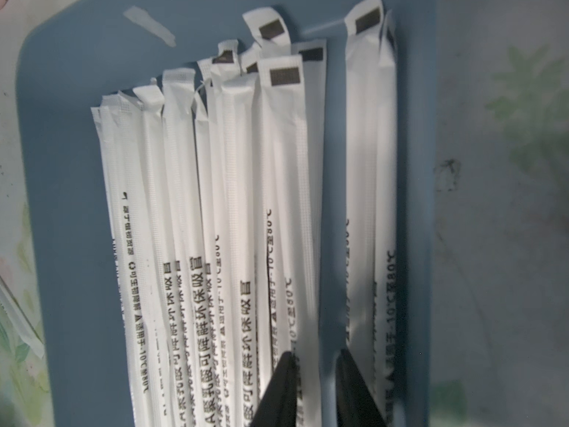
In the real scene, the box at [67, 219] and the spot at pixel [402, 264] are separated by 172mm, point to point.
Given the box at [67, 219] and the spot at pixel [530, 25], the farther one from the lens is the box at [67, 219].
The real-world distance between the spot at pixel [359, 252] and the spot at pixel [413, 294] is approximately 25mm.
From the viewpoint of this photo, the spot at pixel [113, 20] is 109mm away.
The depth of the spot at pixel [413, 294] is 90mm.
